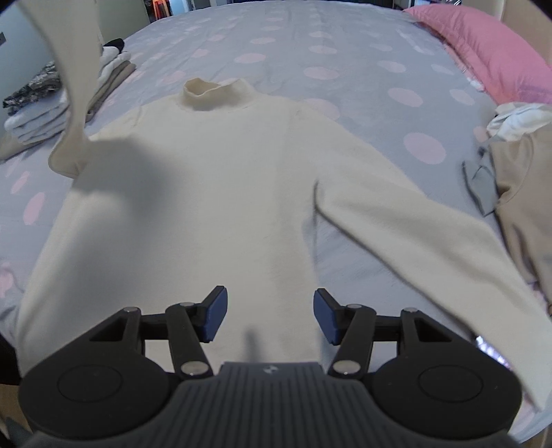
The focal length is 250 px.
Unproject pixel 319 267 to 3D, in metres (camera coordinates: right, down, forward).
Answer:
(0.046, 0.033, 0.246)

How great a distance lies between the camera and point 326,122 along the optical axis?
0.32 m

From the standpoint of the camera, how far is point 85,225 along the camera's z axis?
27.5cm

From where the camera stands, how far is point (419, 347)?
6.1 cm

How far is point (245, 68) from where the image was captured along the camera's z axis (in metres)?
0.48

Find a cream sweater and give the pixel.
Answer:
(214, 193)

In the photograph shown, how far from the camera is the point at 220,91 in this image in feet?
1.20

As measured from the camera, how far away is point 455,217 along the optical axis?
227 mm

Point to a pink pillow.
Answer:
(490,58)

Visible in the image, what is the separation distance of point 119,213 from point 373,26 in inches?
39.92

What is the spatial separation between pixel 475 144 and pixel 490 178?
0.10 m

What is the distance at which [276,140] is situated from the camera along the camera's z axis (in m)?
0.32

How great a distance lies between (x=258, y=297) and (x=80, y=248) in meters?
0.23

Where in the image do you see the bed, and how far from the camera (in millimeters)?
(345, 44), 546 millimeters

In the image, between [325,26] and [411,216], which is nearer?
[411,216]

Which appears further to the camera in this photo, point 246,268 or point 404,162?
point 404,162

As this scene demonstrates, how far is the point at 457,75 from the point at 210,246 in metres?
0.76

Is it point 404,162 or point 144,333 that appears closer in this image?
point 144,333

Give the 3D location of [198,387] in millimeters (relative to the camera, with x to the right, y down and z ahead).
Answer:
(-16, 34, 49)

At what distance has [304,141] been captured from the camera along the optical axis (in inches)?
12.23
